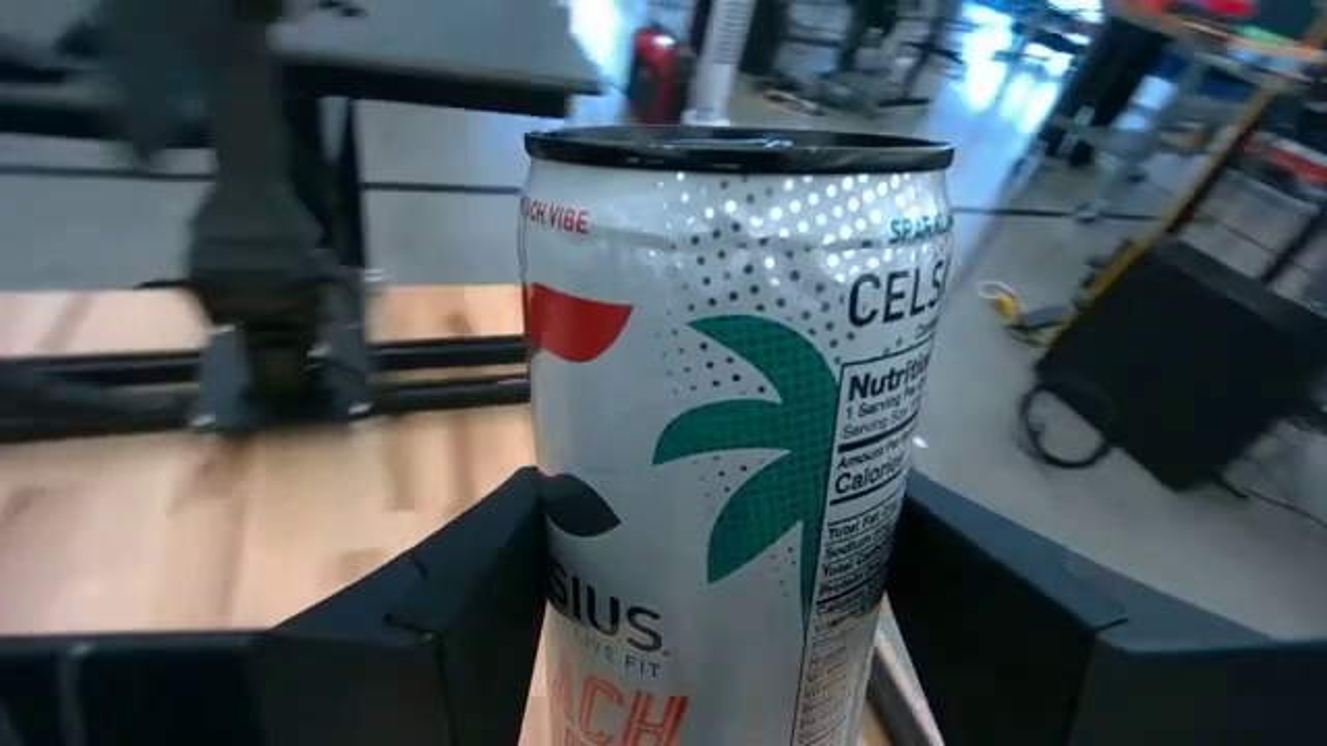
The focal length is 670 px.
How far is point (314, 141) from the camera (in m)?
0.76
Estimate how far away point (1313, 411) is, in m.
1.90
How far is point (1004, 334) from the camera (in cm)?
256.5
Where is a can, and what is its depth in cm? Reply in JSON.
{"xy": [739, 448], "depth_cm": 7.4}
